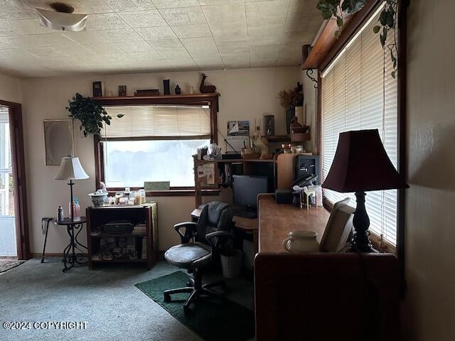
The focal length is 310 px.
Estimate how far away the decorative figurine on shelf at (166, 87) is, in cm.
385.7
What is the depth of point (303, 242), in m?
1.352
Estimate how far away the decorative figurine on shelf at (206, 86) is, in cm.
380.9
